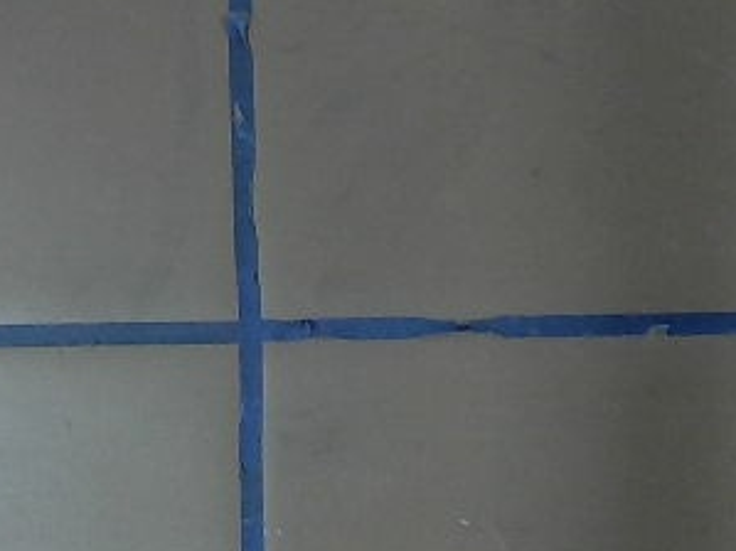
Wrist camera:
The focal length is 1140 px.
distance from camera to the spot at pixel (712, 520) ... 20.1 inches
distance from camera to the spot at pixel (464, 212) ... 19.5 inches
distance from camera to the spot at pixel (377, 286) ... 19.5 inches
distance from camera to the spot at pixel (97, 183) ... 19.2 inches
